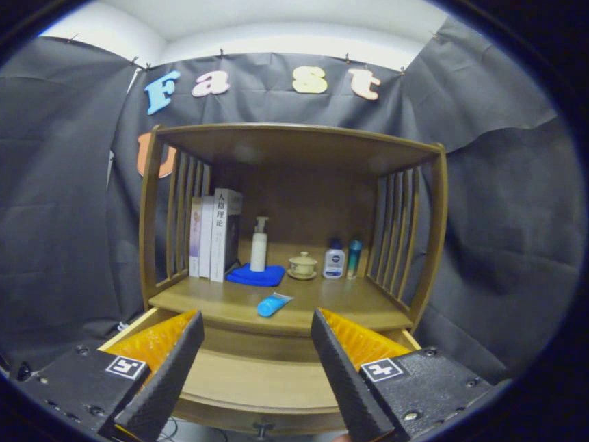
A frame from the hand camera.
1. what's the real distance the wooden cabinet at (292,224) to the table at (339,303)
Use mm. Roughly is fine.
312 millimetres
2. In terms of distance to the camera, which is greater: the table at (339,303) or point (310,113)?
point (310,113)
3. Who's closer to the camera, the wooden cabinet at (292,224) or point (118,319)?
the wooden cabinet at (292,224)
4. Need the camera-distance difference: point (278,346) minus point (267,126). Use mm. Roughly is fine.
62 millimetres
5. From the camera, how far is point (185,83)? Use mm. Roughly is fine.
840 millimetres
